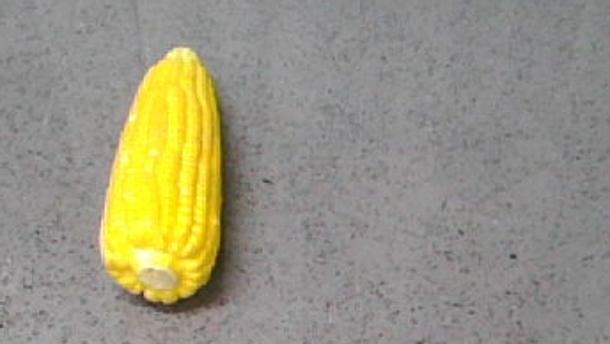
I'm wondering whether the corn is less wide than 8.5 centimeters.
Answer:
yes
